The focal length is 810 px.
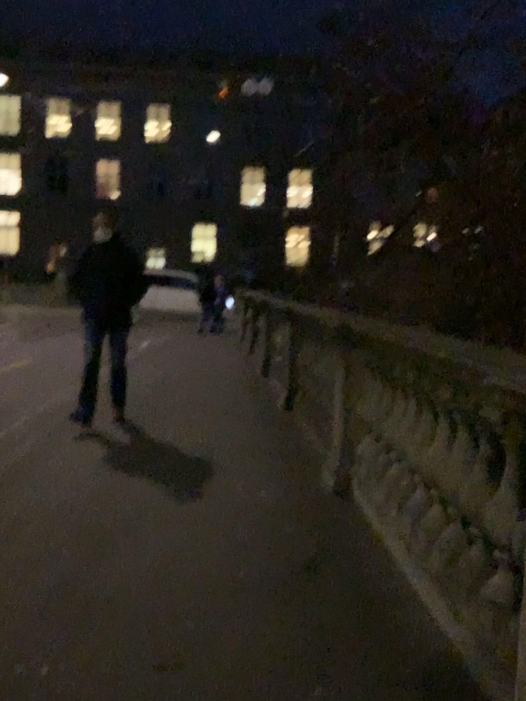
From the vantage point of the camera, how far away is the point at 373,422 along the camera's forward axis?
4256 millimetres

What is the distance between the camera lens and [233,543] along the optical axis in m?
4.04

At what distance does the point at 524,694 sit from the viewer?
6.55 feet

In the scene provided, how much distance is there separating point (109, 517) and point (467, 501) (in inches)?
90.3

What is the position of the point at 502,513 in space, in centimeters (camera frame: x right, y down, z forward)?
(76, 52, 254)

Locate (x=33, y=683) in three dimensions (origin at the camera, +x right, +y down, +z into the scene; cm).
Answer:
(-76, 110, 265)

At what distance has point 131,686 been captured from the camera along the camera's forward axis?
261cm

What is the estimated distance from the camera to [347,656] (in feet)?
9.22

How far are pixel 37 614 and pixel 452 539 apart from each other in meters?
1.66

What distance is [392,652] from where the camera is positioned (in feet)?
9.33

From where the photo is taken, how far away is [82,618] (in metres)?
3.16

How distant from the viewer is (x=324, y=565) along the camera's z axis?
369 cm

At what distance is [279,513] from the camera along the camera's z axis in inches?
180

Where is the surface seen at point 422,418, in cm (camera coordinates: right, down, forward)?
(70, 30, 352)
